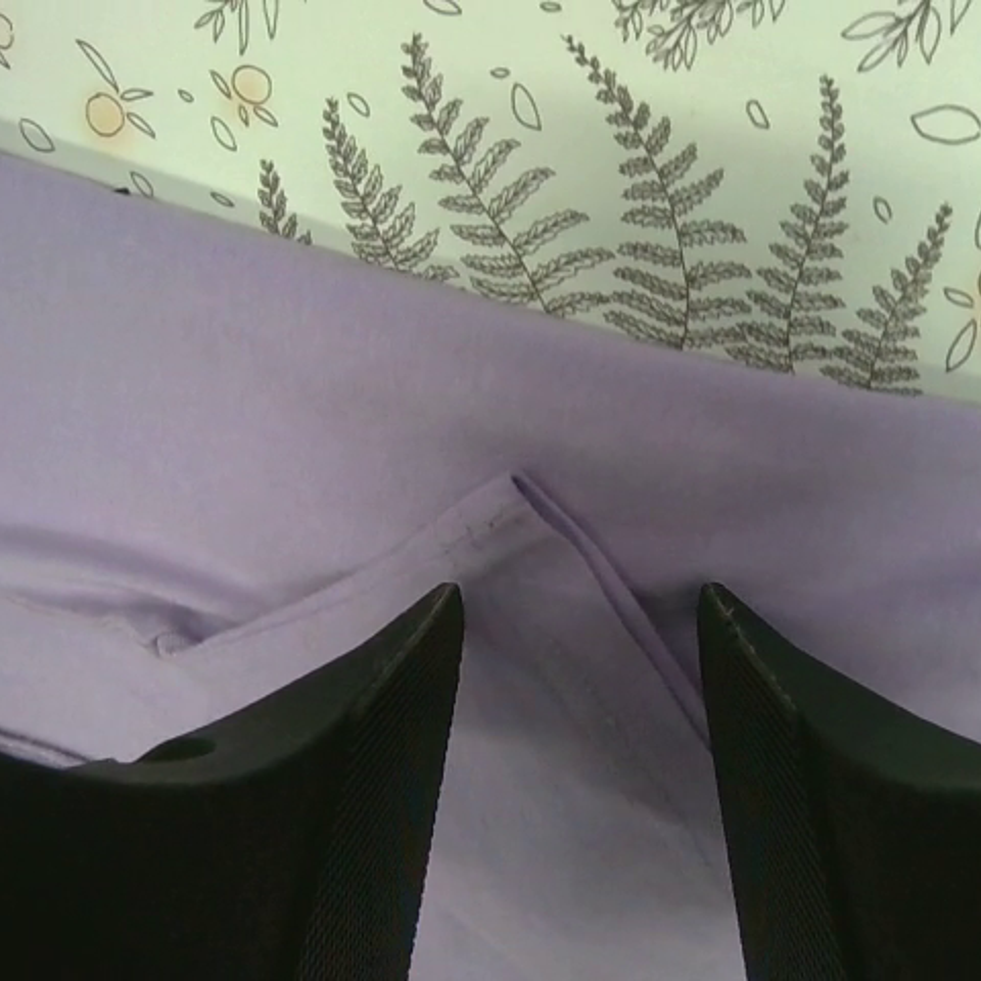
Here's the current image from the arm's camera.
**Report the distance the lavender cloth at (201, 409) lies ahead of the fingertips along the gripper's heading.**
approx. 3.8 cm

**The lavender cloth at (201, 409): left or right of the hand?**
left

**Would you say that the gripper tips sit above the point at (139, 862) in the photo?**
yes

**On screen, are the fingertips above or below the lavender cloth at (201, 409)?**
below

